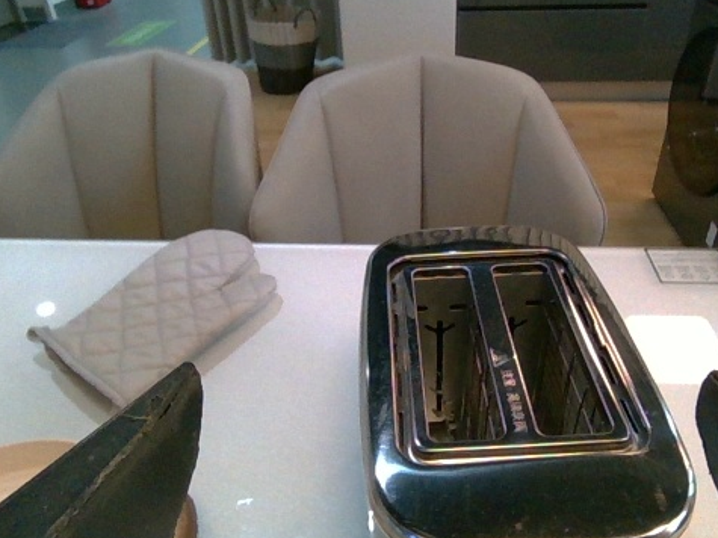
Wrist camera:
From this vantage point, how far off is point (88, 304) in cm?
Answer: It's about 70cm away.
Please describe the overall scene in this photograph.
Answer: A shiny two-slot toaster stands on a white table, with a quilted oven mitt lying to its left. Two light-coloured upholstered chairs are behind the table, and a two-toned basket is visible in the background. Dark gripper parts appear at the left and right edges of the view.
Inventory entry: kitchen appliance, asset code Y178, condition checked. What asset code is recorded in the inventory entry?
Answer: Y178
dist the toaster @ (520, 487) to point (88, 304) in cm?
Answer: Somewhere around 58cm.
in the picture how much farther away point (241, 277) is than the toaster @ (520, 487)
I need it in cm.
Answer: Point (241, 277) sits 44cm further back.
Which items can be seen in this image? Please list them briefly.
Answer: Toaster, oven mitt, white table, two chairs, basket
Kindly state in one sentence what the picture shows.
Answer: The picture shows a glossy metallic toaster and a quilted oven mitt on a white table with two padded chairs behind it.
